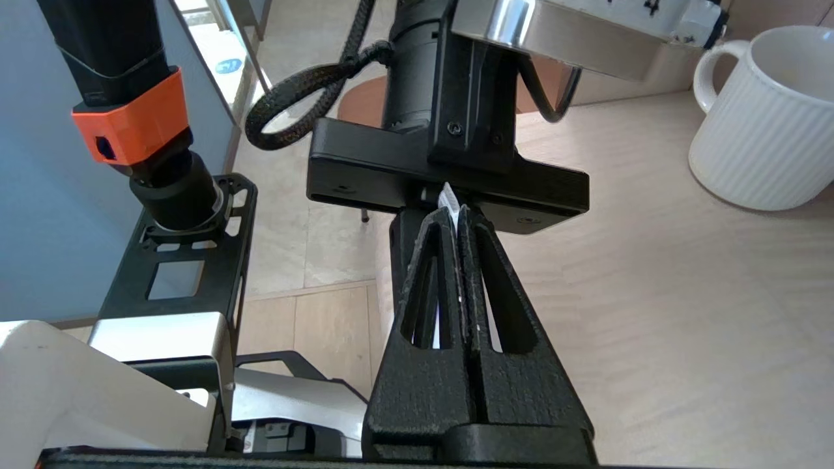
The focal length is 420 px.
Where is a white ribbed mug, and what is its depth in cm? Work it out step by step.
Position in the image: (763, 123)
Edges: (761, 32), (761, 210)
Apparent size = 210 − 32 = 178 px
Real size ≈ 12.3 cm
Distance from the camera = focal length × real size ÷ apparent size = 420 × 12.3 ÷ 178 = 29.0 cm
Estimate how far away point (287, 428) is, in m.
0.761
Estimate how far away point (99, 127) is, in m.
0.390
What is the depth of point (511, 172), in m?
0.153
